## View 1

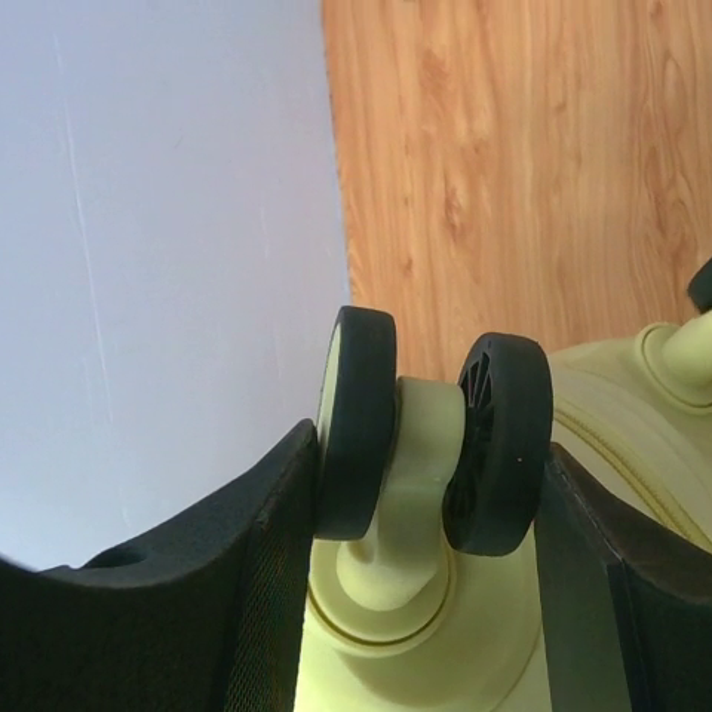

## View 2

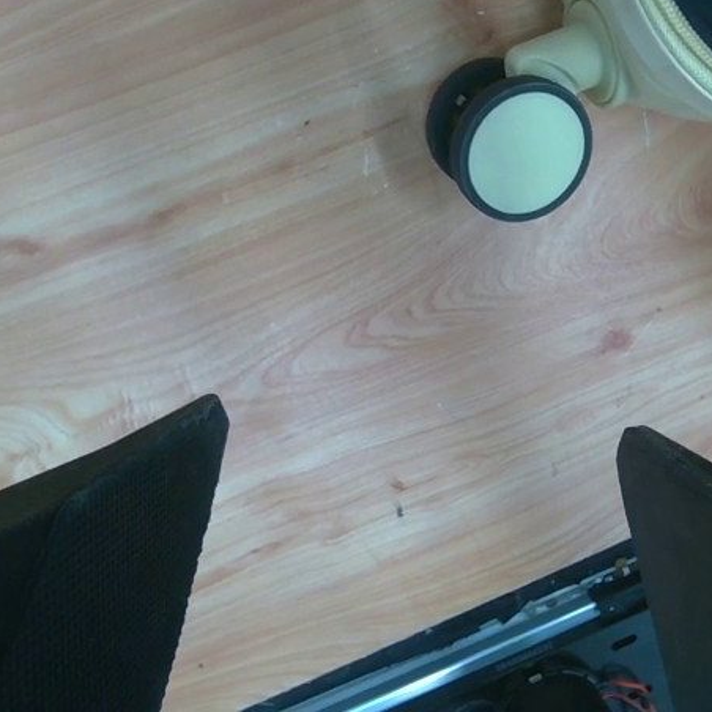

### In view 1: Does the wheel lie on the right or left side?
Right.

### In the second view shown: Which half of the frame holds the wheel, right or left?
Right.

